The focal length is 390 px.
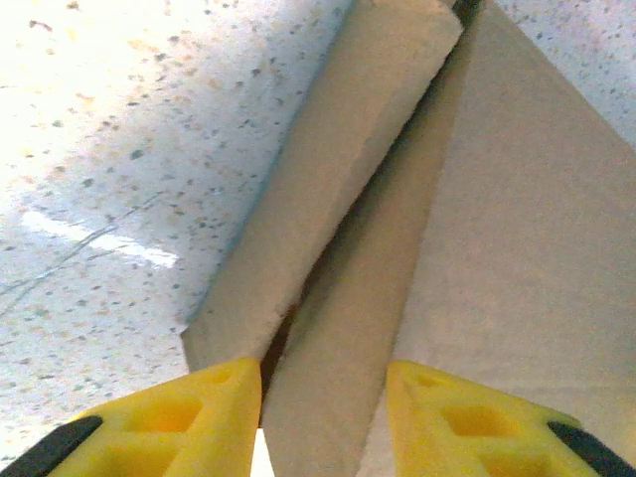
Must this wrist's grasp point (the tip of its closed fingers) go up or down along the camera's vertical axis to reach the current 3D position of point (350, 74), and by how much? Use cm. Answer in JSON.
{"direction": "up", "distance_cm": 8.5}

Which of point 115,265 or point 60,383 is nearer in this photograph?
point 115,265

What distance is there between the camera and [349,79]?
0.120 m

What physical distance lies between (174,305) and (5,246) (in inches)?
2.58

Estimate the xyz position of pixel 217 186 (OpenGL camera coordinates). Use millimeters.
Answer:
(-39, 20, -149)

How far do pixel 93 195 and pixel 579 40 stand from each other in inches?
8.63

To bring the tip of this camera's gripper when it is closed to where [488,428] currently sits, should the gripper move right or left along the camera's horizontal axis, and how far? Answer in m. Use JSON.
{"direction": "right", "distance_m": 0.030}

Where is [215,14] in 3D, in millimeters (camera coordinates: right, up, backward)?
(-31, 68, -117)

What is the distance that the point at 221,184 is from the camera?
0.489 ft

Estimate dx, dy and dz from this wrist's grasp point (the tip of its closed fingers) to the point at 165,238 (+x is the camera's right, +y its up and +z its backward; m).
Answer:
(-0.062, 0.034, -0.059)

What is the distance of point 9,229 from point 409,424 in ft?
0.453

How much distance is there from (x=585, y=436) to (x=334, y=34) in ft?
0.431

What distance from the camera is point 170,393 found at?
0.072 meters

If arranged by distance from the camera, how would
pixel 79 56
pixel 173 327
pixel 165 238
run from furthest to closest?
pixel 173 327 > pixel 165 238 > pixel 79 56

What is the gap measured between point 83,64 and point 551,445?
0.141 m

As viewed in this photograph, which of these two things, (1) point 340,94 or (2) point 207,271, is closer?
(1) point 340,94

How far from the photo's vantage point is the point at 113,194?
135mm

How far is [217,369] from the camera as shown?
8.2 centimetres

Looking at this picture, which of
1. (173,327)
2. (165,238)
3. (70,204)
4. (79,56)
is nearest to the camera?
(79,56)

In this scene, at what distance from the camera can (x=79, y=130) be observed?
4.73 inches

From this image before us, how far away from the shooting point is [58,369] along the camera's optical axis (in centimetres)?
16.7

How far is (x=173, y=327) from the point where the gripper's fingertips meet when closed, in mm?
110

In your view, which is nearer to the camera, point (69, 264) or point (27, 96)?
point (27, 96)

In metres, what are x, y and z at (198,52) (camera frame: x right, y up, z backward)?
(-0.038, 0.058, -0.121)

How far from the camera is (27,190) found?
12.3 centimetres

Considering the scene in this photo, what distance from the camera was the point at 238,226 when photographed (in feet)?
0.534

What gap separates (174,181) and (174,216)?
0.015m
